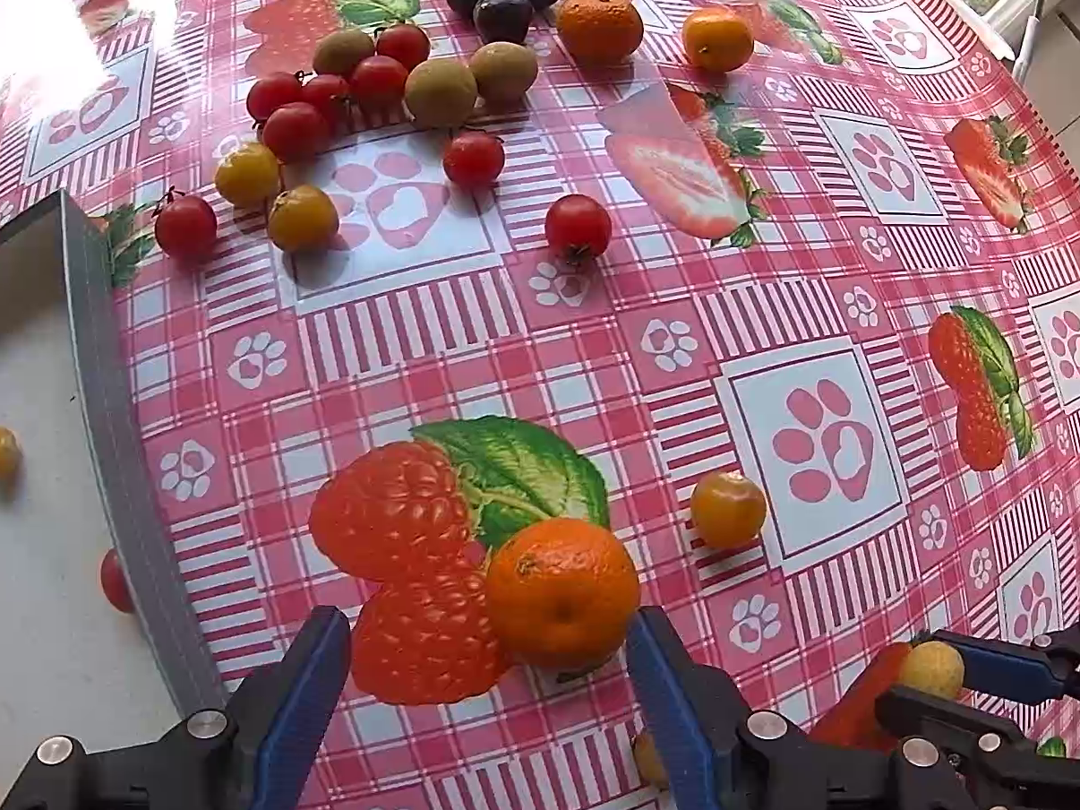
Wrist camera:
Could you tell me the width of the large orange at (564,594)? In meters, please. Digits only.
0.038
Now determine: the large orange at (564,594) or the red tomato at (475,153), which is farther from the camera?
red tomato
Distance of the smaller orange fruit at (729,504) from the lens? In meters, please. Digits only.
0.147
